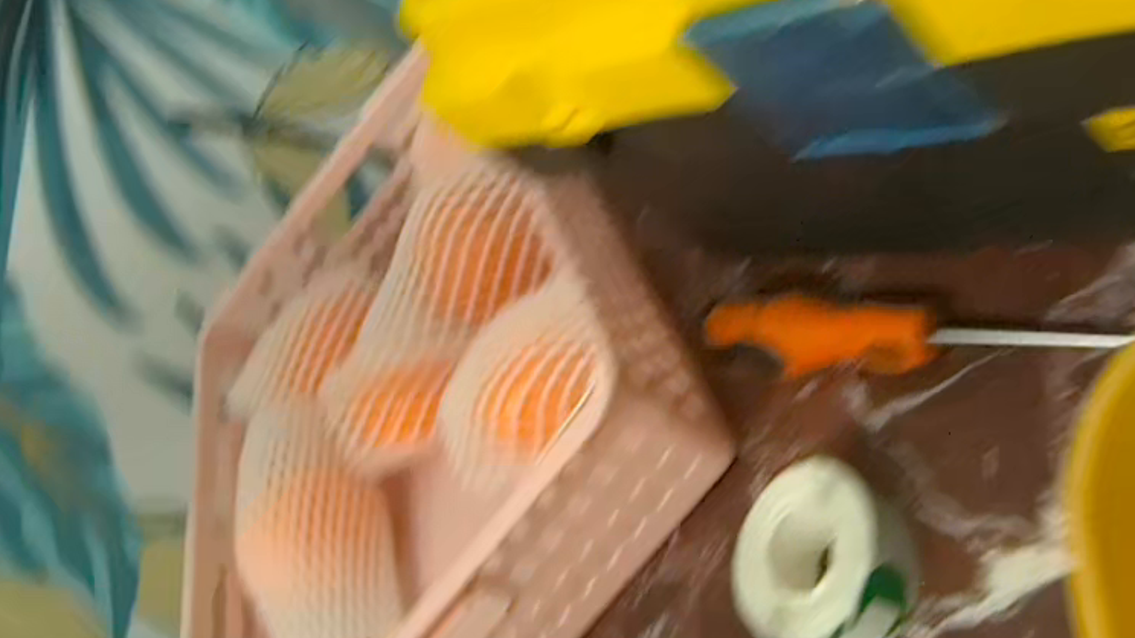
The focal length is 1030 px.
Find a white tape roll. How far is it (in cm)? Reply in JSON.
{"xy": [826, 550], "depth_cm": 32.9}
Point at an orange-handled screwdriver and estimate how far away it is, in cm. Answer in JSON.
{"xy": [826, 333], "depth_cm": 37.0}
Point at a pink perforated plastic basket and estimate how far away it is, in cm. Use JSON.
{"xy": [520, 562], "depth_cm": 37.0}
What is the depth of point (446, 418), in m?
0.47
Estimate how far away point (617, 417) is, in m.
0.36
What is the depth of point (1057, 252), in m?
0.35
